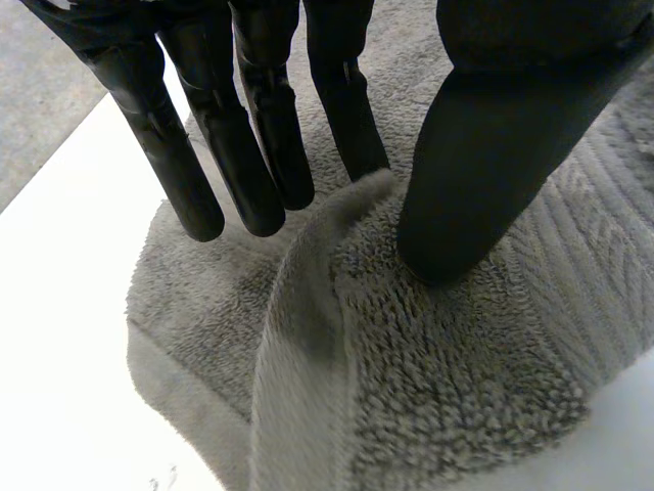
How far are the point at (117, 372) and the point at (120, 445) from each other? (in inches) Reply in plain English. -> Roughly 1.4 inches.
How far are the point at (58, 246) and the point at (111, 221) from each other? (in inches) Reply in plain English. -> Roughly 2.8 inches.
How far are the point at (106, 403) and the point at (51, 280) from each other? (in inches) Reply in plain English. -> Roughly 6.5 inches.
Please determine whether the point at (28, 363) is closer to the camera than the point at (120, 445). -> No.
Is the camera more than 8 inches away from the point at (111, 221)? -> Yes.
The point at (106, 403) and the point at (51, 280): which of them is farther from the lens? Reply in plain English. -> The point at (51, 280) is farther.
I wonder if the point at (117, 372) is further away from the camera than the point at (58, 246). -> No.
